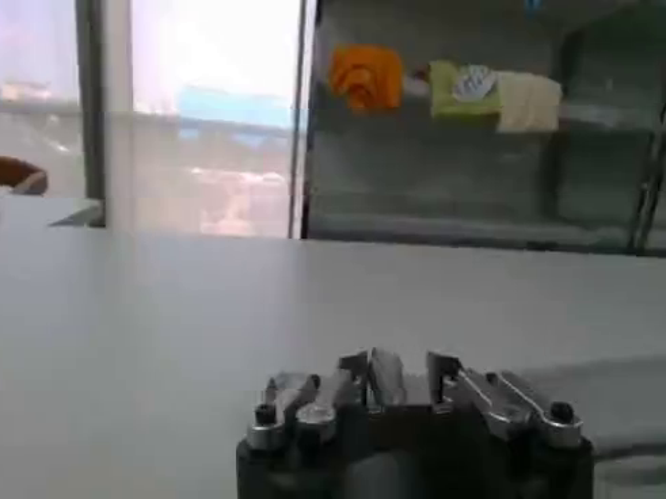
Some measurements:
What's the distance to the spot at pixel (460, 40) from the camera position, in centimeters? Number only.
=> 149.0
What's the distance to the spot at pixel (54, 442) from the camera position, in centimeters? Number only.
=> 21.2
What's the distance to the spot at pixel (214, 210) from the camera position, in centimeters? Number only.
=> 172.5
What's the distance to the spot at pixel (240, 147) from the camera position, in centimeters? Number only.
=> 167.2
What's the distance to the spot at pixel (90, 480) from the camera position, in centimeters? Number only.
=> 19.3
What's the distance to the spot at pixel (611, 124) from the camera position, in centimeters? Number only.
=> 125.4
